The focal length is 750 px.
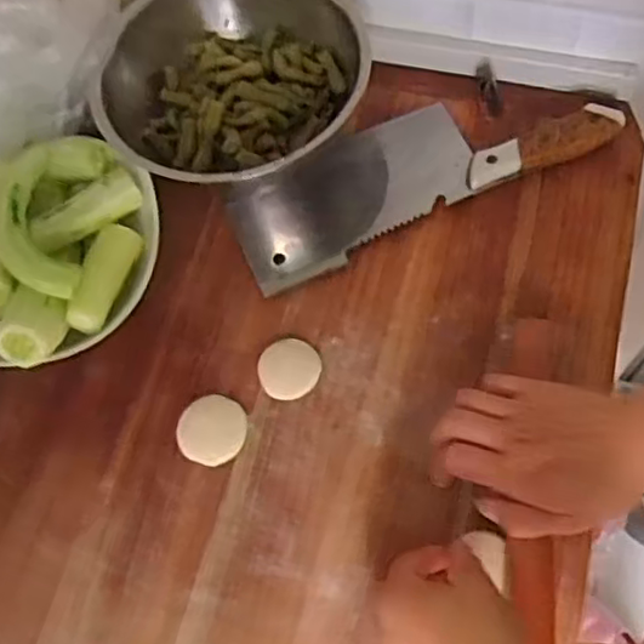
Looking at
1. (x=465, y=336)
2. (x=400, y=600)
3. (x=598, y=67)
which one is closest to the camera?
(x=400, y=600)

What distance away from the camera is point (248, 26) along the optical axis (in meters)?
0.619

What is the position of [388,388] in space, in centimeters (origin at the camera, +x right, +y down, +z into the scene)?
(4.7, 4.6, 51.8)

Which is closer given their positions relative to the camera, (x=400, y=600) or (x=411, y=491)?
(x=400, y=600)

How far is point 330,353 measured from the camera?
53.4 cm

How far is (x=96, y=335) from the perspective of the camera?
507 mm

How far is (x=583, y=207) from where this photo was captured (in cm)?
56.5

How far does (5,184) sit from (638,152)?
18.31 inches

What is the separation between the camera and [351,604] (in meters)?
0.466

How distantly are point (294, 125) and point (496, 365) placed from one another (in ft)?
0.791

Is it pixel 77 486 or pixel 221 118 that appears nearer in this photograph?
pixel 77 486

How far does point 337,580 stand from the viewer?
1.551ft

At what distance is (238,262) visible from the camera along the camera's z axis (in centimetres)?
56.7

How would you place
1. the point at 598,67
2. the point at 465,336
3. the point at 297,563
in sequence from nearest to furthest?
1. the point at 297,563
2. the point at 465,336
3. the point at 598,67

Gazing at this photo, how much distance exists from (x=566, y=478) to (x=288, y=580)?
185 millimetres

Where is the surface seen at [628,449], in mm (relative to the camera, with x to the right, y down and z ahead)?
(177, 73, 420)

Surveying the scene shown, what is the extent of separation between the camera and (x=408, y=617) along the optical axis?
14.81 inches

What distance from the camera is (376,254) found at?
558 millimetres

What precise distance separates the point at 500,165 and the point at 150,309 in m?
0.278

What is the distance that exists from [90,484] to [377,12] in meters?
0.418

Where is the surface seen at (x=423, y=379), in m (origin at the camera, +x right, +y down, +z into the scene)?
(0.071, 0.039, 0.516)

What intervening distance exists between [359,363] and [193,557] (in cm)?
16.8
